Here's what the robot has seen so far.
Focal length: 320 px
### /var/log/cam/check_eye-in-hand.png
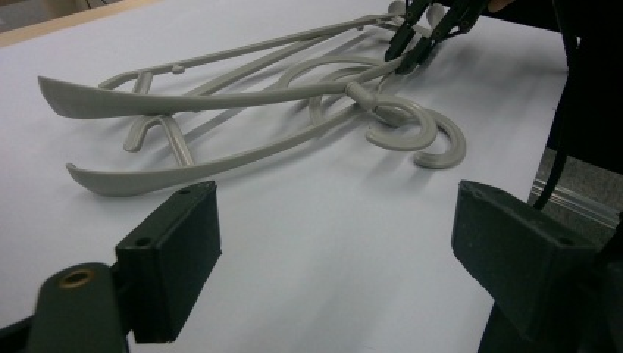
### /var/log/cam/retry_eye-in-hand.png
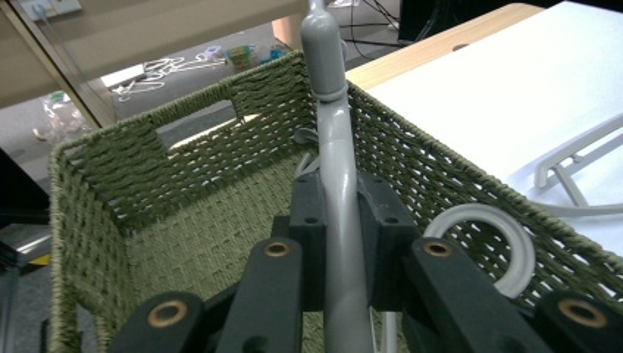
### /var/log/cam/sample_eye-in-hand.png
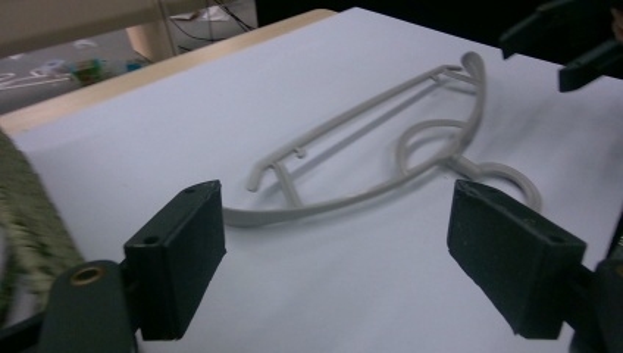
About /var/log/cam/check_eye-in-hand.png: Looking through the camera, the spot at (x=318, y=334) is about 160 mm away.
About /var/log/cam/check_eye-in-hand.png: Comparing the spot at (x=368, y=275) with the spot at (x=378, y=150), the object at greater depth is the spot at (x=378, y=150).
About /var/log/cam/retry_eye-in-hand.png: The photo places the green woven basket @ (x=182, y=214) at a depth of 347 mm.
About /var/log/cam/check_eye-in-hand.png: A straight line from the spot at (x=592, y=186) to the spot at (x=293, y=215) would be 1267 mm long.
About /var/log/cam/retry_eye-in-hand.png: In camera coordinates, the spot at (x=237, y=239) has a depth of 319 mm.
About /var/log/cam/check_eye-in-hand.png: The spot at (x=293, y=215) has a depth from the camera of 210 mm.
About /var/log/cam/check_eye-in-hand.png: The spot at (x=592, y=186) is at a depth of 1051 mm.
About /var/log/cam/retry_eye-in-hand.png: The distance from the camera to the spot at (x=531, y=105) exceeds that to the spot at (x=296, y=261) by 364 mm.
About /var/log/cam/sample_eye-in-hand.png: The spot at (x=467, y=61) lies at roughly 442 mm from the camera.
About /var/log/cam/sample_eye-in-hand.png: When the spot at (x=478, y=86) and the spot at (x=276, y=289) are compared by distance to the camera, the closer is the spot at (x=276, y=289).
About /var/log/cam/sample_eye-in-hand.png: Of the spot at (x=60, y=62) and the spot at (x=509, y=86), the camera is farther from the spot at (x=60, y=62).
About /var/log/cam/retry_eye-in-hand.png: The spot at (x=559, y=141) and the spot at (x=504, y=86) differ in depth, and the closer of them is the spot at (x=559, y=141).
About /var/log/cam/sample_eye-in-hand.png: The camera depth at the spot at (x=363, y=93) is 425 mm.
